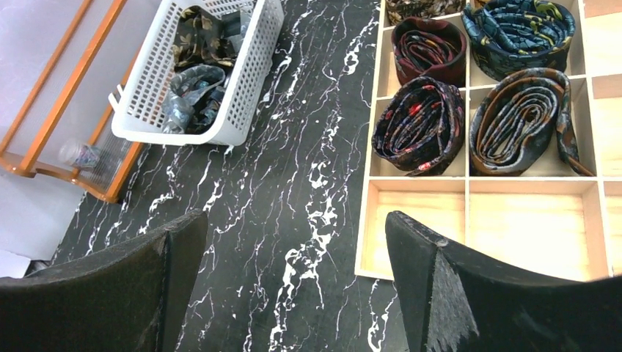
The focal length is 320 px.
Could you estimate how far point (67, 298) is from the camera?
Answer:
Around 6.2cm.
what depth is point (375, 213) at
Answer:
Maybe 40.2cm.
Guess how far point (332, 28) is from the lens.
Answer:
It's roughly 55.0cm from the lens.
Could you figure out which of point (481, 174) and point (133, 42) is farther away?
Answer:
Point (133, 42), I'd say.
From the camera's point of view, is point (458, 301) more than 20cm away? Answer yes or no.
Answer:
No.
